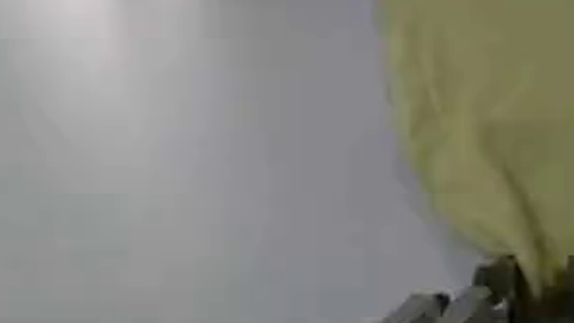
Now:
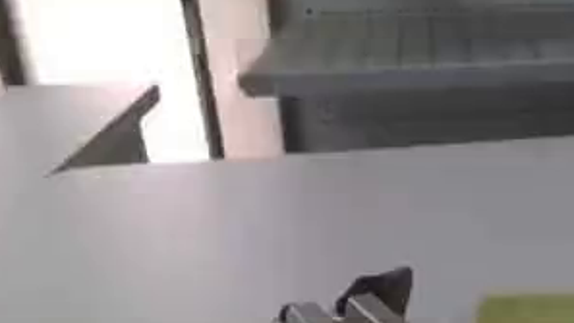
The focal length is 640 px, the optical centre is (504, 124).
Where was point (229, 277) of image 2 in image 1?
[84, 14]
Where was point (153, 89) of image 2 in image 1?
out of view
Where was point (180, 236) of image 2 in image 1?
out of view
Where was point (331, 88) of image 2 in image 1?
out of view
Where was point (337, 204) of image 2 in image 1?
out of view
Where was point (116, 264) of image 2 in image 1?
out of view
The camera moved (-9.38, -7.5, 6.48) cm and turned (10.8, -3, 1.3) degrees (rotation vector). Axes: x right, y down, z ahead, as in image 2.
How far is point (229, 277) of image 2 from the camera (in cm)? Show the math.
Match in image 1: (84, 14)
Lens distortion: small
Without the rotation = (84, 14) rotated by (-10.8, 3, -1.3) degrees = (134, 146)
Disparity in y = 146 − 277 = -131 px
Pixels from centre = 146 − 124 = 22 px
Depth = (focal length × move down − pixels from centre × move ahead) / disparity = (640 × (-7.5) − 22 × 6.48) / (-131) = (-4800 − 142.56) / (-131) = -4942.56 / (-131) = 37.7 cm
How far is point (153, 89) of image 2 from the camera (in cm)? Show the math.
Match in image 1: out of view, so can't triangulate
Depth ≈ 72.2 cm
